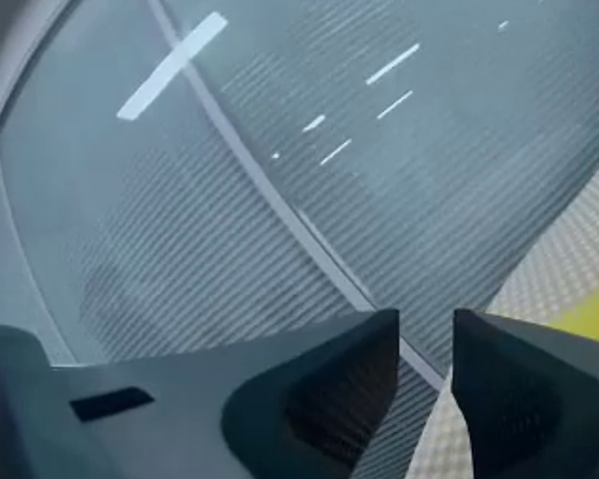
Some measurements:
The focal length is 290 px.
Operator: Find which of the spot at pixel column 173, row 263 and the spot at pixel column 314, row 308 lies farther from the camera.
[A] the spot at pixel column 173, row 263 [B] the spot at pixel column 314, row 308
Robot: A
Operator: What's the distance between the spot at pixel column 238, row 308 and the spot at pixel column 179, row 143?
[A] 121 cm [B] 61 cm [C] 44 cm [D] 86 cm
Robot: C
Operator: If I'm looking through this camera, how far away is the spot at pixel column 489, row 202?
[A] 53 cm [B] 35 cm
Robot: A
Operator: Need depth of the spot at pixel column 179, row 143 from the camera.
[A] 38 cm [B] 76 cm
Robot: B
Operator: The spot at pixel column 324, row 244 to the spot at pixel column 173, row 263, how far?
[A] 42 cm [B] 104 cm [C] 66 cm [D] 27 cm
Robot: A
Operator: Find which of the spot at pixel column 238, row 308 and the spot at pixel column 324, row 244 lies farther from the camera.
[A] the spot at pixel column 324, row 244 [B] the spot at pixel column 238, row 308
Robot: B
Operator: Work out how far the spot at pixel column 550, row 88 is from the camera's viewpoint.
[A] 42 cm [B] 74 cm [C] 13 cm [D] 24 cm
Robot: A
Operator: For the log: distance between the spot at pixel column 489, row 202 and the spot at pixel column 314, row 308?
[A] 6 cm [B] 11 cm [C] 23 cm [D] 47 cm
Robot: D
